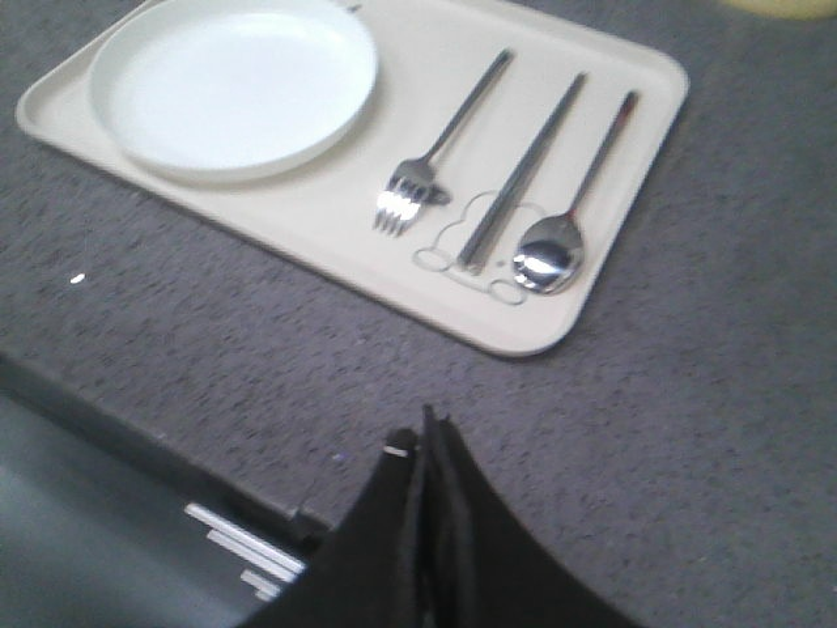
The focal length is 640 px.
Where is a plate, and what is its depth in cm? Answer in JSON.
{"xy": [213, 90], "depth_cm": 43.6}
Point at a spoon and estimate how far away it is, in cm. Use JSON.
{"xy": [547, 261], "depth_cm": 36.1}
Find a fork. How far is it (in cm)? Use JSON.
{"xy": [411, 189], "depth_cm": 39.4}
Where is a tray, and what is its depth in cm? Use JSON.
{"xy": [309, 212], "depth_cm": 38.2}
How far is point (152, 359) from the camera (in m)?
0.326
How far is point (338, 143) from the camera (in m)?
0.414
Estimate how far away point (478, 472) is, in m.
0.092
